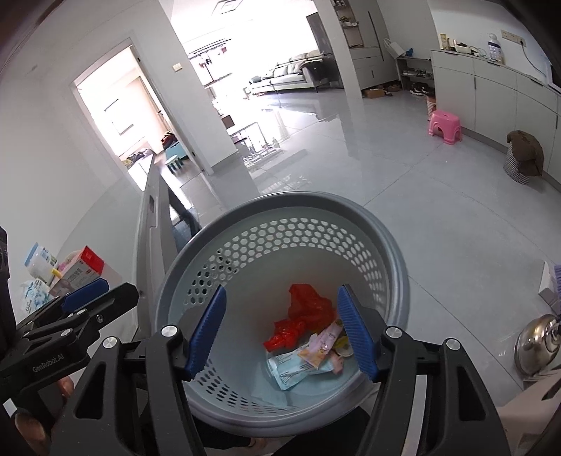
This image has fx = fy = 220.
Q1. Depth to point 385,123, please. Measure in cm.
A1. 180.6 centimetres.

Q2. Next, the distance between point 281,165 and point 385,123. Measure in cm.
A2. 120.0 centimetres.

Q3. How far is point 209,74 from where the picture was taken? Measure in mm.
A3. 4339 millimetres.

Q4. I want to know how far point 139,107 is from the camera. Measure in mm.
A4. 3839 millimetres.

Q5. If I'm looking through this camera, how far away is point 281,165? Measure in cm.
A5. 186.3 centimetres.

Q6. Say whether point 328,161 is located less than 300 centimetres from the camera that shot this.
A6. Yes.

